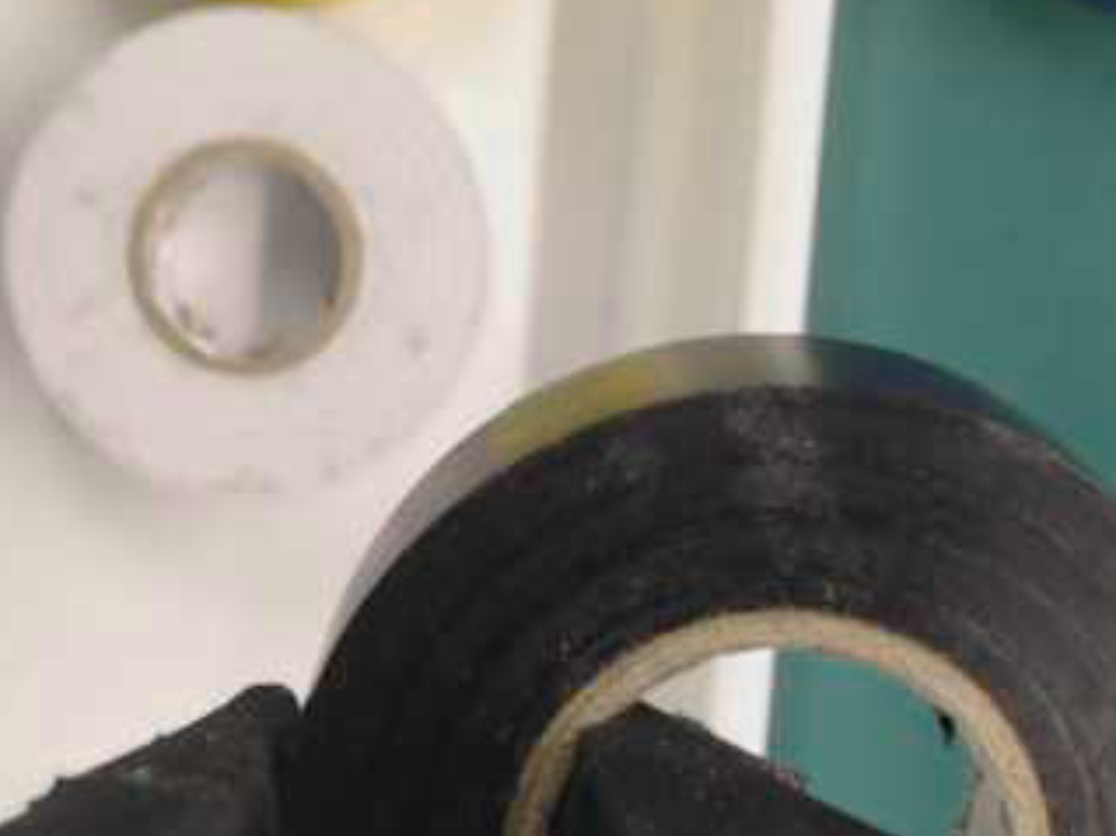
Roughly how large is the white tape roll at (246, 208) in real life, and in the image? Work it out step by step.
Real size ~ 7.5 cm
Edges: (8, 248), (484, 248)
Size in pixels = 484 - 8 = 476 px
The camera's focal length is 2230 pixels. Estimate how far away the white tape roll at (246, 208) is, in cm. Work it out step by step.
Distance from the camera = focal length * real size / size in pixels = 2230 * 7.5 / 476 = 35.1 cm
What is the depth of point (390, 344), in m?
0.350
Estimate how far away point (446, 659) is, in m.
0.145
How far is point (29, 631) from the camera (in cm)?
38.0
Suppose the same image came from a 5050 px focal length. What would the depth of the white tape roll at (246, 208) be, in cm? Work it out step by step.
Distance from the camera = focal length * real size / size in pixels = 5050 * 7.5 / 476 = 79.6 cm
